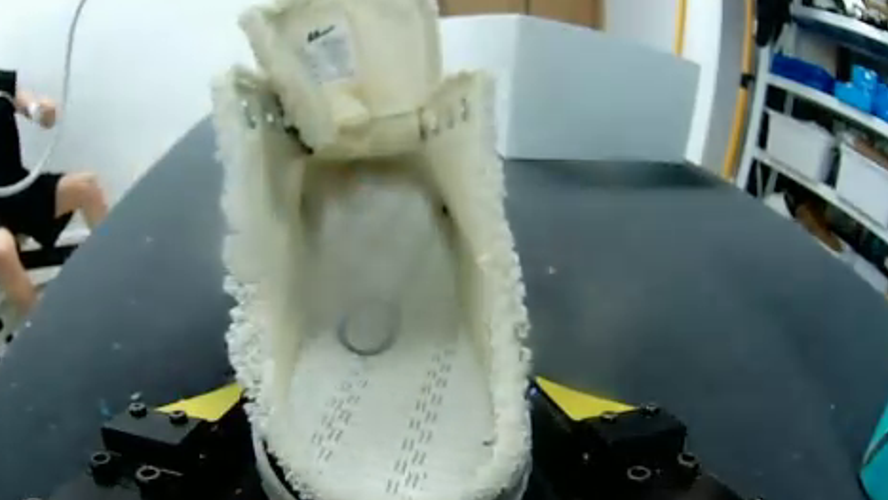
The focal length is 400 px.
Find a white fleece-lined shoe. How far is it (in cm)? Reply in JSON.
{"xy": [379, 327], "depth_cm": 14.0}
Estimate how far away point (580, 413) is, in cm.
8.5
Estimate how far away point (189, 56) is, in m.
1.25
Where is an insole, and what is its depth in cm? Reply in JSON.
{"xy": [386, 403], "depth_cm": 11.4}
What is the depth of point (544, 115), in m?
0.37
